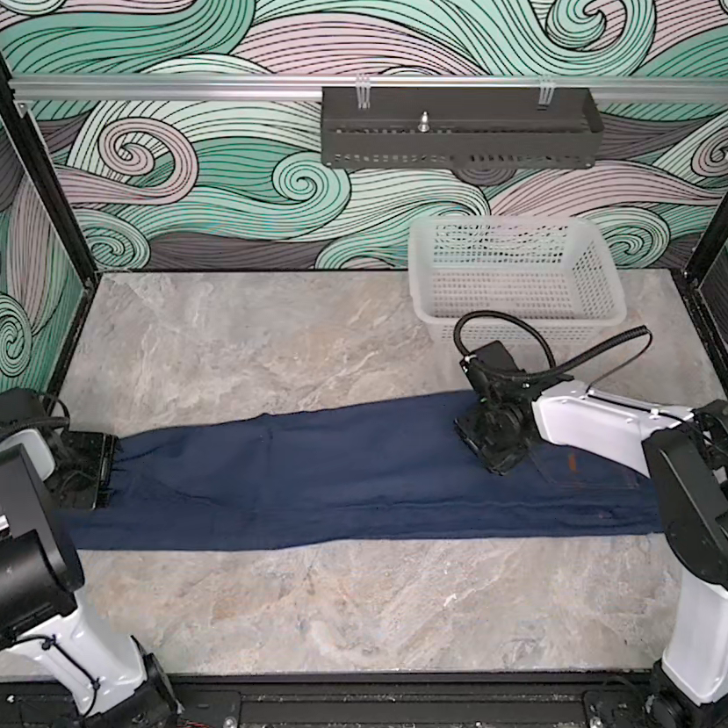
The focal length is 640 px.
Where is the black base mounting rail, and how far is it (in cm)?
(262, 724), 75.8 cm
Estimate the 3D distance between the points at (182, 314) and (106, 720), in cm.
69.4
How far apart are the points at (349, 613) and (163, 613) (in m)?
0.24
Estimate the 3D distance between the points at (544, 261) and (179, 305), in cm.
70.7
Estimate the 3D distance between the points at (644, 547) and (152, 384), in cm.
80.2
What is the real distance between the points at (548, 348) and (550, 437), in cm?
28.1
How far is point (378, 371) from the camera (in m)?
1.10
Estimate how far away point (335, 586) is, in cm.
86.2
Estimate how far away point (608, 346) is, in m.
0.67
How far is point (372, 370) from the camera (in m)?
1.10
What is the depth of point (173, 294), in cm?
121.6
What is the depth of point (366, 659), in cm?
80.4
